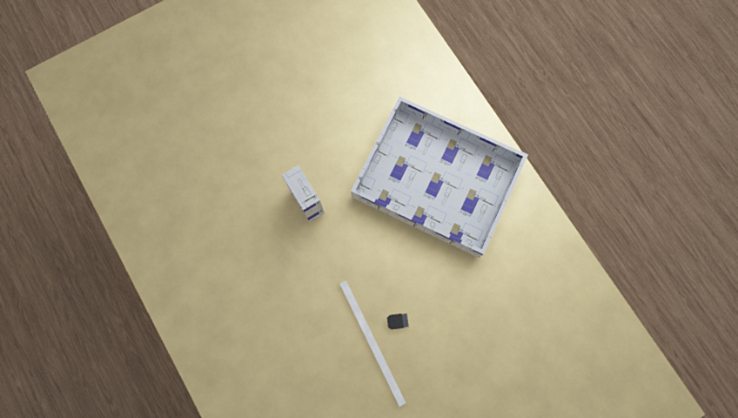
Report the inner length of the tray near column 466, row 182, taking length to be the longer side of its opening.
29.3 centimetres.
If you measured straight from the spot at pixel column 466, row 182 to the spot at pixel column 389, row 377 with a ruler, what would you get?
45.2 centimetres.
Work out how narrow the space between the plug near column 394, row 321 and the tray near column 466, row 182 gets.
17.6 centimetres.
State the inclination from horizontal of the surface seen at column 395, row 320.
0 degrees.
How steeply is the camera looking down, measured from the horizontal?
77 degrees.
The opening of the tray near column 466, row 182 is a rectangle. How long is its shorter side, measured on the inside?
22.6 centimetres.
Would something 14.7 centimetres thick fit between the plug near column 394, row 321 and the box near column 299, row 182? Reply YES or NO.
YES.
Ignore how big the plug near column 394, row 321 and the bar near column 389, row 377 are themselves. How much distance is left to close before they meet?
3.6 centimetres.
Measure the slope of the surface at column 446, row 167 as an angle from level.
0 degrees.
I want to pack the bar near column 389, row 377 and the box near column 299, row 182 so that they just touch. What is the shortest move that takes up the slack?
15.1 centimetres.
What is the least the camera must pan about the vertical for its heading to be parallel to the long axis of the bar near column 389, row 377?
28 degrees.
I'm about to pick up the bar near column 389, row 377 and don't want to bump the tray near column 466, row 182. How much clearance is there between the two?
17.1 centimetres.
